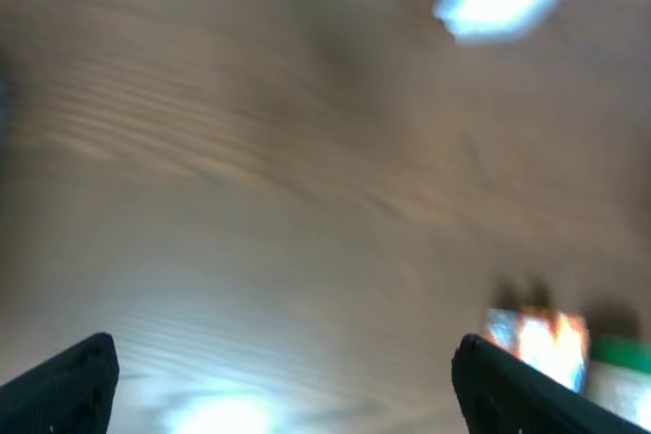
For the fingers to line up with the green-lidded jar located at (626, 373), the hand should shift 318 mm right.
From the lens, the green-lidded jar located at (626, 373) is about 358 mm away.
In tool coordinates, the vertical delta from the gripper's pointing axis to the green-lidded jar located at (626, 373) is 214 mm down.
